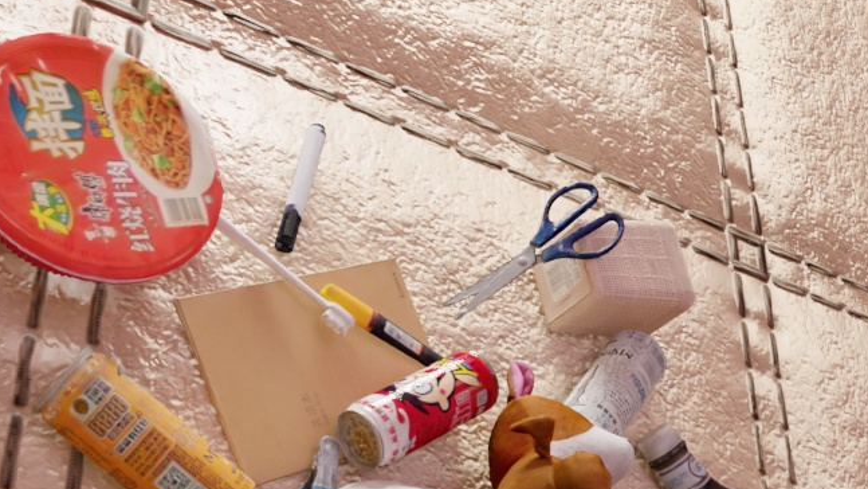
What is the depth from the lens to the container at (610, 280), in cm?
111.3
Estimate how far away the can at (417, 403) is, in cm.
94.3
